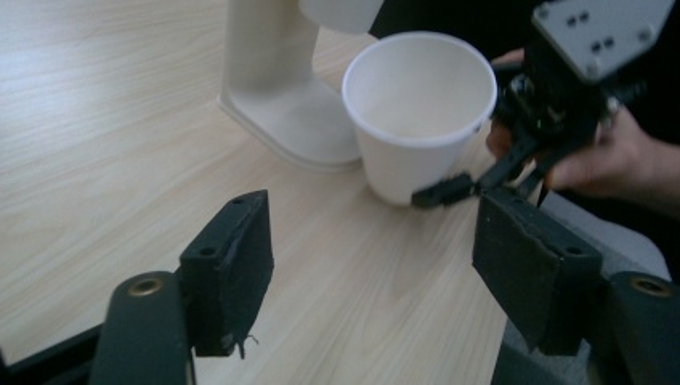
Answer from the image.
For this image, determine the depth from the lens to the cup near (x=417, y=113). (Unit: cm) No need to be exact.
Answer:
24
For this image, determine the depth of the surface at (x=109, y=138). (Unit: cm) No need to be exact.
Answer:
24
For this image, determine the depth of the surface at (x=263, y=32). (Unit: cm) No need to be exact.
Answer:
27
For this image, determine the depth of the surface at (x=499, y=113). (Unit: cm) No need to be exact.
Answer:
24
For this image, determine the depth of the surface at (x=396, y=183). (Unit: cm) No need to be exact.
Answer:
23
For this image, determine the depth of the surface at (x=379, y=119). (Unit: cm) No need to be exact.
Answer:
24
